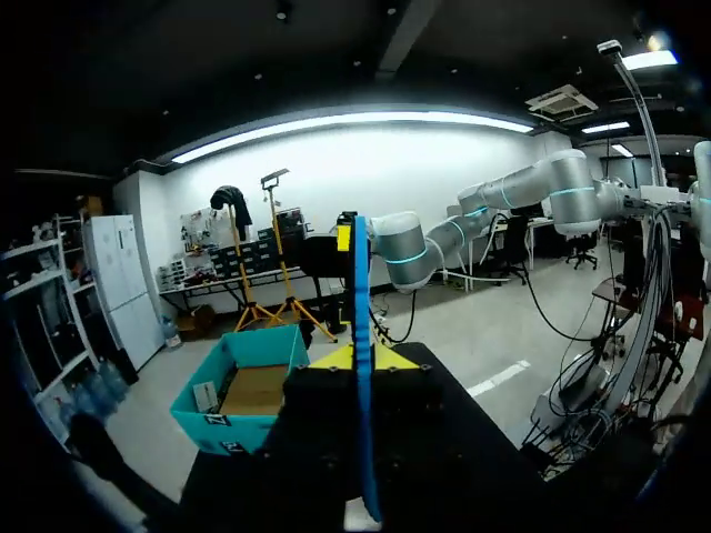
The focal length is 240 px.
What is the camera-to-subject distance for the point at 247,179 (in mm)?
2786

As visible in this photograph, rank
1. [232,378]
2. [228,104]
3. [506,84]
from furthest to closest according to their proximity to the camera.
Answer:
[506,84]
[228,104]
[232,378]

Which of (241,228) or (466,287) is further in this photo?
(466,287)

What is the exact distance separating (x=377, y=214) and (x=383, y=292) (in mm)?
1144

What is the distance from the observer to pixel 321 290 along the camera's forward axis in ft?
10.777

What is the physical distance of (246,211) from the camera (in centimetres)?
234.9

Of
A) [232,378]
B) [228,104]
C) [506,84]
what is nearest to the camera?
[232,378]

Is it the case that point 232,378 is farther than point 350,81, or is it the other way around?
point 350,81

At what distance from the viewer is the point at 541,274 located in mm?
2814

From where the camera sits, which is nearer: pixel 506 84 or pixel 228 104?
pixel 228 104

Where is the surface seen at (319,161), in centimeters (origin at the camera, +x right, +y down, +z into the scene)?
(-55.1, -133.0, 289.6)

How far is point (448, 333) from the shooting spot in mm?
2079

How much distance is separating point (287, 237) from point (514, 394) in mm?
2706

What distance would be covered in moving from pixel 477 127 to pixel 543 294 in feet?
9.345

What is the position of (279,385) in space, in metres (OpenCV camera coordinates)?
(-0.249, 0.382, 0.613)

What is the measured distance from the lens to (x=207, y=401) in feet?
1.465

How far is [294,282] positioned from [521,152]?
4640 millimetres

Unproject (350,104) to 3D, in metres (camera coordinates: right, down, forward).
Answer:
(-0.131, -1.999, 2.515)

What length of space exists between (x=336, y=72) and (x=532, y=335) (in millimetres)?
3830

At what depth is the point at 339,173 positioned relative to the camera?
2963 mm

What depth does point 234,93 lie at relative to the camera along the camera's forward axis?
2219 millimetres

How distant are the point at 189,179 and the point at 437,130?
3834 millimetres

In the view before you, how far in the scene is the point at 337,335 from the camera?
2441 millimetres
